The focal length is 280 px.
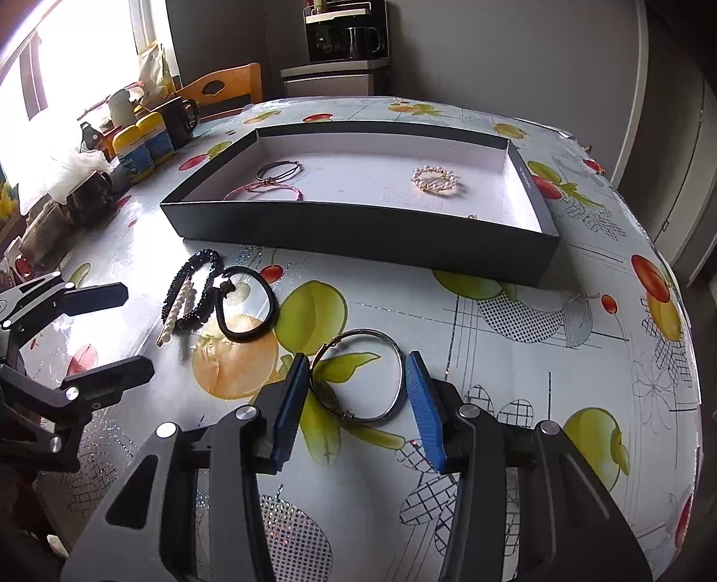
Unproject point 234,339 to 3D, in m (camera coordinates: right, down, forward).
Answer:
(-0.069, 0.026, 0.147)

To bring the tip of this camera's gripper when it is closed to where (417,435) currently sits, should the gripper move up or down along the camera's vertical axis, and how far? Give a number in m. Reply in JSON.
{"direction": "down", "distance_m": 0.026}

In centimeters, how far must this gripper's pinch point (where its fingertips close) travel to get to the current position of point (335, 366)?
1.1

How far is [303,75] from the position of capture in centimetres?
87.0

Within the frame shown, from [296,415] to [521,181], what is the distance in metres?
0.229

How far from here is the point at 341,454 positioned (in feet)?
0.346

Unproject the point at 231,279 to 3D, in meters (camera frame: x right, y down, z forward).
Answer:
(-0.085, -0.010, 0.177)

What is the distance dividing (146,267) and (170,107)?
0.453 metres

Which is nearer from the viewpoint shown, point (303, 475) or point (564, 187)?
point (303, 475)

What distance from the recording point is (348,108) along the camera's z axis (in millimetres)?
447

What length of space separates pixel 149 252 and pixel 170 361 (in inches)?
5.56

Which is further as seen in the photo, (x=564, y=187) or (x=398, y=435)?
(x=564, y=187)

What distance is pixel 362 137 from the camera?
26.6 cm

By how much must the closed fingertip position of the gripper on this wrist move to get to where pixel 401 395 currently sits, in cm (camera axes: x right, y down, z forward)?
(2.0, 1.1, -0.8)

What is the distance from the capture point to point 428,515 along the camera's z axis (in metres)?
0.084

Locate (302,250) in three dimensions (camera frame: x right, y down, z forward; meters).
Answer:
(-0.036, -0.030, 0.187)

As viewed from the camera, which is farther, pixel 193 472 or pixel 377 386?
pixel 377 386

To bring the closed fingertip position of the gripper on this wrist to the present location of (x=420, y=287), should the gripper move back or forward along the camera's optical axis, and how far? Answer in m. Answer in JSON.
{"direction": "forward", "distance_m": 0.031}

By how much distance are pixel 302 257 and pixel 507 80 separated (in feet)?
4.560

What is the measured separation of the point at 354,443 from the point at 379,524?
4.0cm

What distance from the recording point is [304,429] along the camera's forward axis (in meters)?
0.114

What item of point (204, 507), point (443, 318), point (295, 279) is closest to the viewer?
point (204, 507)

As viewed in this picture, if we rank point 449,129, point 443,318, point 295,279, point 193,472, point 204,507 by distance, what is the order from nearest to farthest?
point 193,472
point 204,507
point 443,318
point 295,279
point 449,129

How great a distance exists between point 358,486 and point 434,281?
12.0 centimetres

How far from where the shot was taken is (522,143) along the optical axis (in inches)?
12.60

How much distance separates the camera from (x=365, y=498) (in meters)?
0.092

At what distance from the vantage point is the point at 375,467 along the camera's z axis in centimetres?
10.1
